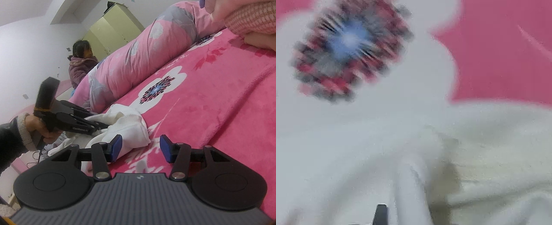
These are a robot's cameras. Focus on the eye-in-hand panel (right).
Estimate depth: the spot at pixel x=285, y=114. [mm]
287 mm
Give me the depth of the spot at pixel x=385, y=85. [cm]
26.9 cm
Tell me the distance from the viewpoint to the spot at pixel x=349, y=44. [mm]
312 mm
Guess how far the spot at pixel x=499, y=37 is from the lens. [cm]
26.5 cm
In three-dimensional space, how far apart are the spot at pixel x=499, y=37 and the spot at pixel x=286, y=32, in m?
0.249 m
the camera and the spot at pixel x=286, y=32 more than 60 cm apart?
no
